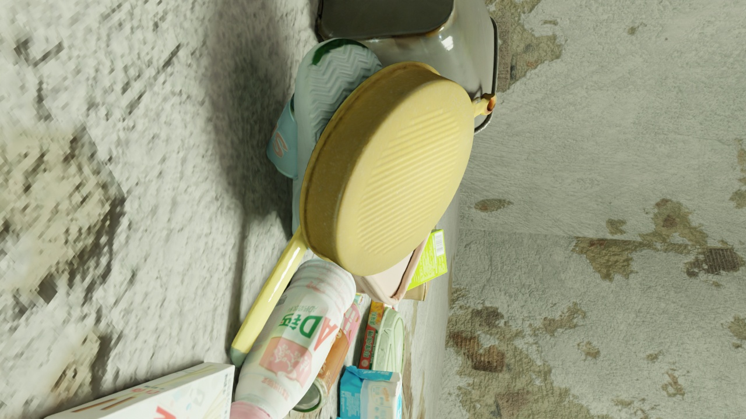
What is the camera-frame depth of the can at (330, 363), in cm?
58.9
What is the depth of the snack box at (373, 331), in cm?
96.5
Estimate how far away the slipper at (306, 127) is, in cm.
50.4
